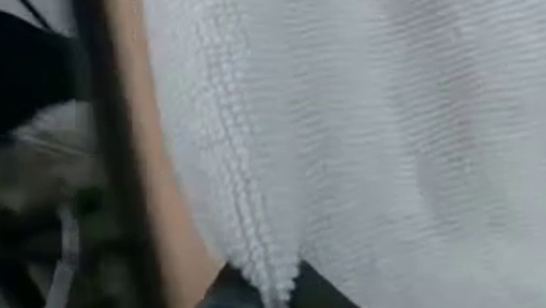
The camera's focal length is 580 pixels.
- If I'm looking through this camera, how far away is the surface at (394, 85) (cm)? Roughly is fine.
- Roughly 15 centimeters.
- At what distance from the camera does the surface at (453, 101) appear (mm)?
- Its depth is about 155 millimeters.
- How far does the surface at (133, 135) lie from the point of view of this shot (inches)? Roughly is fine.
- Somewhere near 8 inches.
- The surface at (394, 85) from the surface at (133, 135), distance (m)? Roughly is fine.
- Approximately 0.09 meters.
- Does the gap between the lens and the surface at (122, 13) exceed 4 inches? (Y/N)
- Y.
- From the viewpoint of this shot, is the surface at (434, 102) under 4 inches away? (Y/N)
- N.
